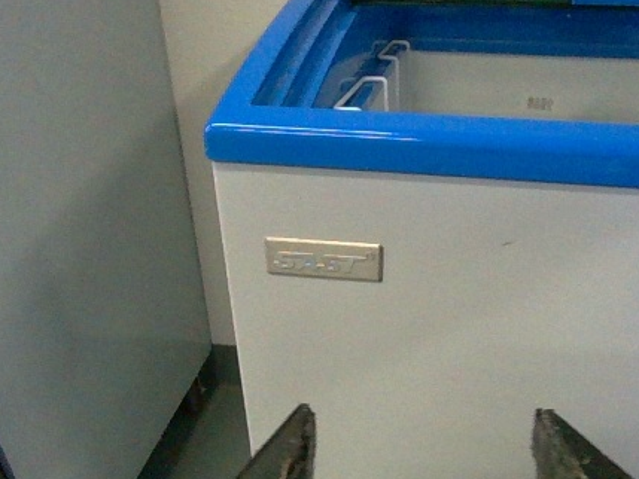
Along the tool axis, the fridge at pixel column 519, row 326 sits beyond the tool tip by 22.6 cm.
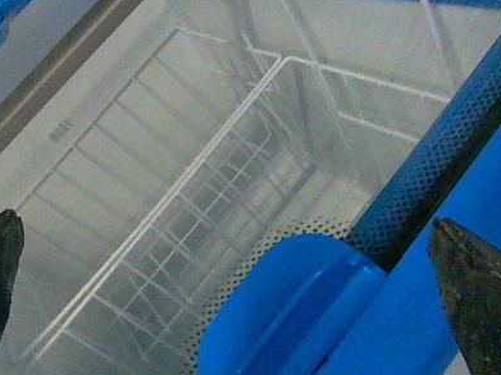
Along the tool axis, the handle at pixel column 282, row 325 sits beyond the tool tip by 3.5 cm.
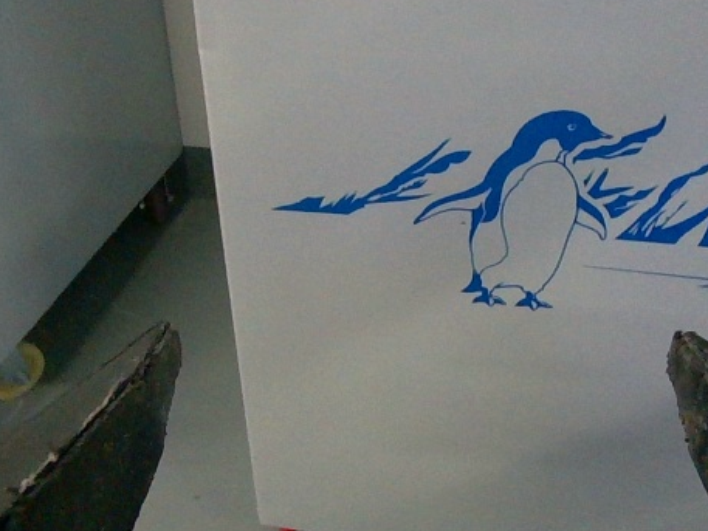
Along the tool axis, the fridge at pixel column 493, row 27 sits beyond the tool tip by 22.6 cm.
